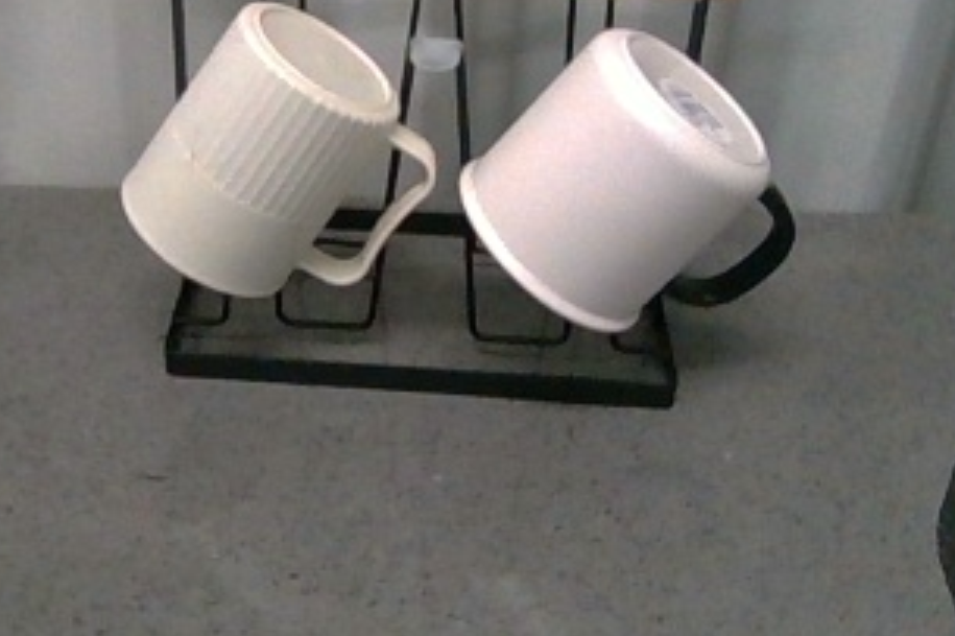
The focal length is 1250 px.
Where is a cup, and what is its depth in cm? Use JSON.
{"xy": [255, 158], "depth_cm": 48.2}
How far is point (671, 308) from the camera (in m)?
0.606
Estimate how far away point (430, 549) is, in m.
0.470
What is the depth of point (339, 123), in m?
0.474
